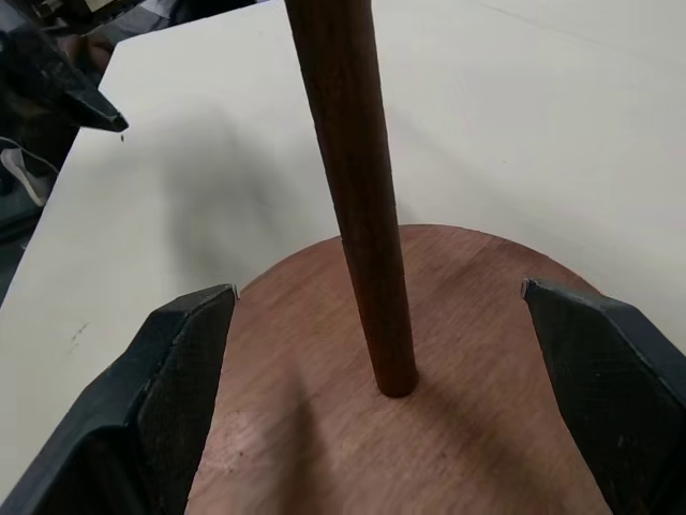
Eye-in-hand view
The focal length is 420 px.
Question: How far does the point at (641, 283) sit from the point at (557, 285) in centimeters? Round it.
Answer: 8 cm

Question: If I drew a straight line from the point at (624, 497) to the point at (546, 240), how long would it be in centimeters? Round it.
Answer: 11 cm

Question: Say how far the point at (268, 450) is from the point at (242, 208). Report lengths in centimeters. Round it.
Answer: 14 cm

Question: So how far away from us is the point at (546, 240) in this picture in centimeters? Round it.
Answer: 16 cm

